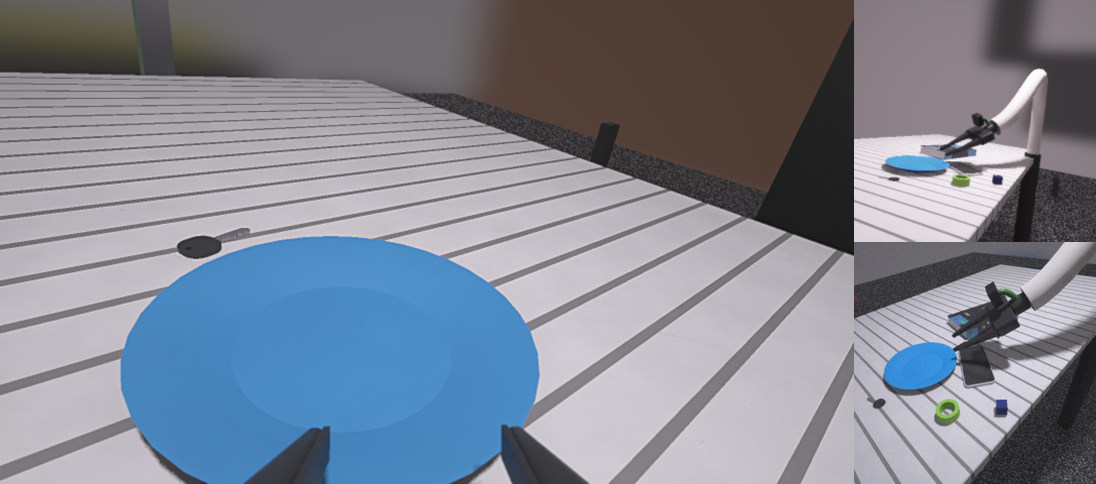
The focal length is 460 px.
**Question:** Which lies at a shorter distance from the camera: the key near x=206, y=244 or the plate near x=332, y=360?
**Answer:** the plate

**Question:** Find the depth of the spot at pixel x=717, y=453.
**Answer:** 8.4 inches

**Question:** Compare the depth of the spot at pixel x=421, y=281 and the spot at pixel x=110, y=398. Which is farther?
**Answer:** the spot at pixel x=421, y=281

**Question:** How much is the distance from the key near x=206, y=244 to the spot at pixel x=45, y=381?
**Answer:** 5.0 inches

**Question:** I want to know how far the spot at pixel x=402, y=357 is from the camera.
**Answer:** 9.3 inches

